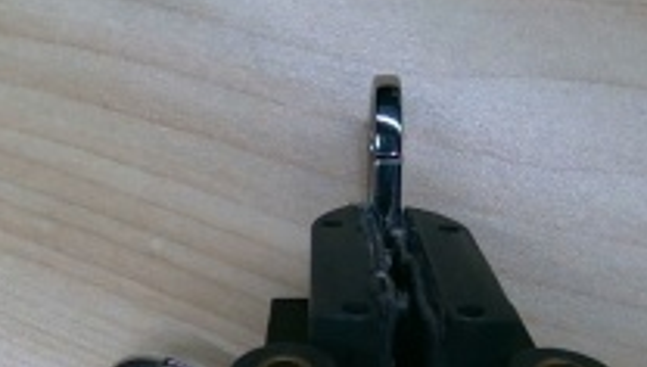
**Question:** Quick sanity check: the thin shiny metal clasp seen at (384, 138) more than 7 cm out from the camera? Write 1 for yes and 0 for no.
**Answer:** 1

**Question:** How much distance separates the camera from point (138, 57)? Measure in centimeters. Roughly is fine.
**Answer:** The camera is 12 cm from point (138, 57).

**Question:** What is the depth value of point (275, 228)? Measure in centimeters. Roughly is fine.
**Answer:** It's about 12 cm away.

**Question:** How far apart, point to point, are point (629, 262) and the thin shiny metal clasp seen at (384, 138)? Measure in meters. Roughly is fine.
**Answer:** roughly 0.05 m

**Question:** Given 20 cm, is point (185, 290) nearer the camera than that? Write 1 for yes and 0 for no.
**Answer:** 1

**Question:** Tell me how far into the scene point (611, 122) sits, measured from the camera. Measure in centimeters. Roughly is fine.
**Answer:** Depth: 12 cm.

